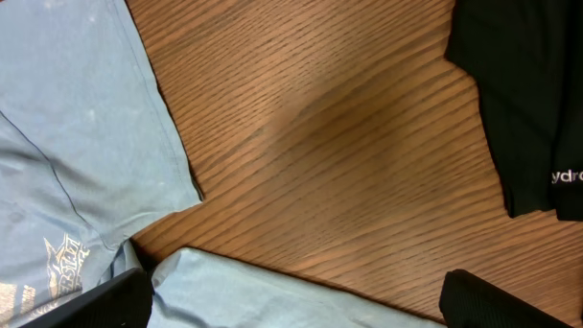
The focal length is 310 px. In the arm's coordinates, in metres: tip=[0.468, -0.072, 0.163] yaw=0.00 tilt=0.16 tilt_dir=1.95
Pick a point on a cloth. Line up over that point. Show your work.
Cloth: at (91, 176)
Where the gripper would land: (309, 157)
Offset right in the image ≈ -0.196 m
Offset up in the image ≈ -0.023 m
Image right, in the arm's axes = (cos(yaw), sin(yaw)) = (cos(0.00), sin(0.00)) = (1.000, 0.000)
Image up, in the arm's axes = (-sin(yaw), cos(yaw)) = (0.000, 1.000)
Move = offset right × image right + offset up × image up = -0.196 × (1.000, 0.000) + (-0.023) × (0.000, 1.000) = (-0.196, -0.023) m
New position = tip + move = (0.468, -0.072) + (-0.196, -0.023) = (0.272, -0.095) m
Distance to move = √((-0.196)² + (-0.023)²) = 0.197 m
Lined up before the move (within 0.02 m)? 0.197 ≥ 0.02, so no
